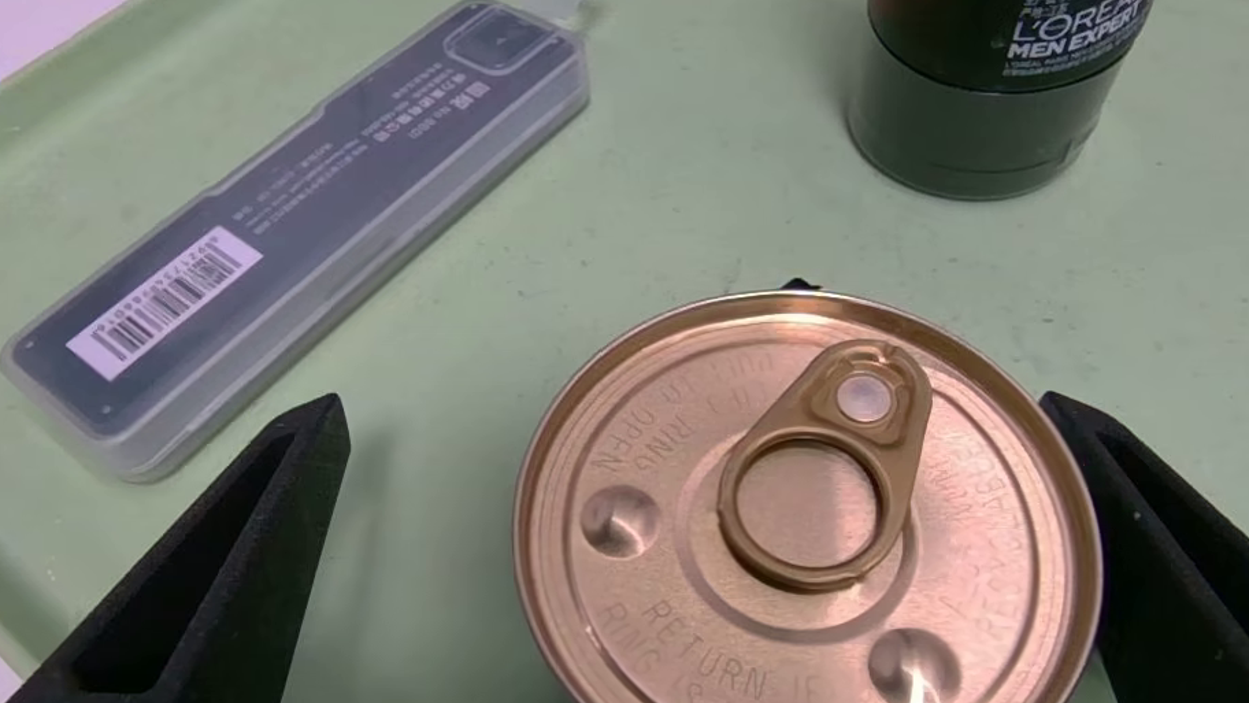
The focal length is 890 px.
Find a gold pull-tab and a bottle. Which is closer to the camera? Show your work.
Gold pull-tab: pixel (853, 404), depth ~ 11.0 cm
Bottle: pixel (1005, 34), depth ~ 14.1 cm
Depths: 11.0 < 14.1
Closer to the camera: gold pull-tab
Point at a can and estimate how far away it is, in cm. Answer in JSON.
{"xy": [811, 541], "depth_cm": 10.2}
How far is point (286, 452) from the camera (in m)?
0.107
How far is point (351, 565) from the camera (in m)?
0.144
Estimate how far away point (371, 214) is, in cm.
16.3
